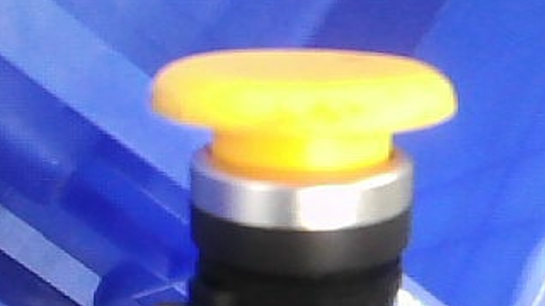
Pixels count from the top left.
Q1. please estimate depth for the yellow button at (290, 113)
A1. 0.091 m

